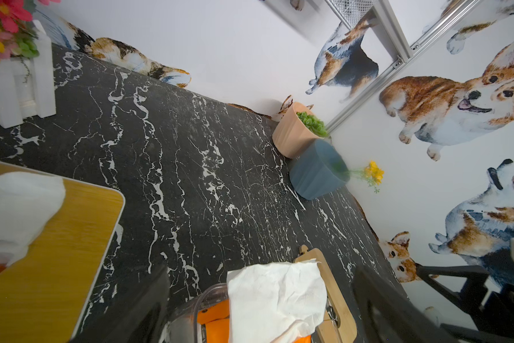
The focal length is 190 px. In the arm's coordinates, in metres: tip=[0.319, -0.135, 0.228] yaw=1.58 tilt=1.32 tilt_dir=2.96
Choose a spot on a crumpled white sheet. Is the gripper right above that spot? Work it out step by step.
Crumpled white sheet: at (275, 297)
Where the gripper would land: (151, 331)
Error right in the image ≈ 0.093 m
Error up in the image ≈ 0.023 m
Image right, in the arm's axes = (cos(yaw), sin(yaw)) = (cos(1.58), sin(1.58)) = (-0.009, 1.000)
Image up, in the arm's axes = (-sin(yaw), cos(yaw)) = (-1.000, -0.009)
Move = error right * image right + error up * image up = 0.093 * (-0.009, 1.000) + 0.023 * (-1.000, -0.009) = (-0.024, 0.093) m
Target = tip + move = (0.319, -0.135) + (-0.024, 0.093) = (0.295, -0.042) m
Length of the move = sqrt((-0.024)^2 + 0.093^2) = 0.096 m
Lined up (within 0.02 m)? 0.096 >= 0.02, so no
